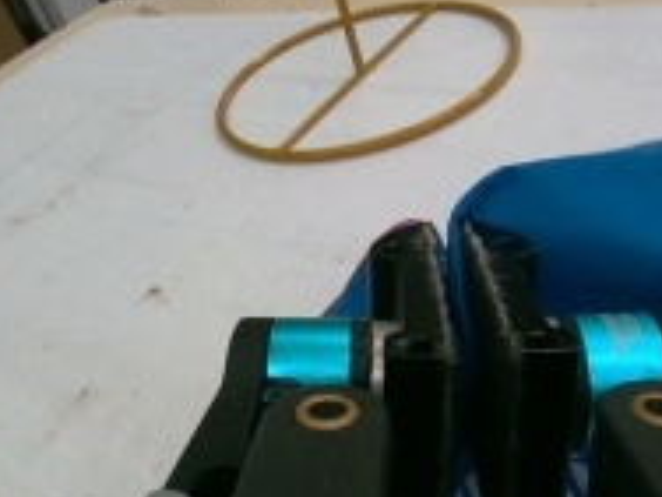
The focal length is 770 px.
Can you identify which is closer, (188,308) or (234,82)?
(188,308)

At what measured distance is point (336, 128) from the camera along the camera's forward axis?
36.2cm

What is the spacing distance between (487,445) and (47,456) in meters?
0.197

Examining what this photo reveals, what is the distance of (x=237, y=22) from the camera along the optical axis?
1.698 ft

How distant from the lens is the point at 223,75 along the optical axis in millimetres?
454

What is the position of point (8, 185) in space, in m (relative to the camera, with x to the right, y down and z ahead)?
(-0.172, -0.034, 0.417)

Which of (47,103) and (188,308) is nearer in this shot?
(188,308)

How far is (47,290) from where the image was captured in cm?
32.4

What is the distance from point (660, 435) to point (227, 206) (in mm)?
284

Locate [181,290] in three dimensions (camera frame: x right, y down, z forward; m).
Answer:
(-0.057, 0.016, 0.297)

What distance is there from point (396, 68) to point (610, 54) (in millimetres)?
107

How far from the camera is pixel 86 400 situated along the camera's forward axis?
0.263m

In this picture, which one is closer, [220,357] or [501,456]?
[501,456]

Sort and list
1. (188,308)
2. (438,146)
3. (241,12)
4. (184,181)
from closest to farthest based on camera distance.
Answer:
(188,308)
(438,146)
(184,181)
(241,12)

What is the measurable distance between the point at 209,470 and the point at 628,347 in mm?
45

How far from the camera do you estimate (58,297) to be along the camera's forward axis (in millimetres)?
317

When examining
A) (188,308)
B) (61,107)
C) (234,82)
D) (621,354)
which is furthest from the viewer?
(61,107)

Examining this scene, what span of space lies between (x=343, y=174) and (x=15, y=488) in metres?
0.173

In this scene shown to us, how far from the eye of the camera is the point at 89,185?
0.390 meters

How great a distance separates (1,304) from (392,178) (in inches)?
6.77

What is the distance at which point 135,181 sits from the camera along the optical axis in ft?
1.246

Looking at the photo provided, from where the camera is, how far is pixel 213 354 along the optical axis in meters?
0.263

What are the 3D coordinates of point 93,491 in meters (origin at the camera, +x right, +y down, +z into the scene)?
(-0.071, 0.072, 0.230)
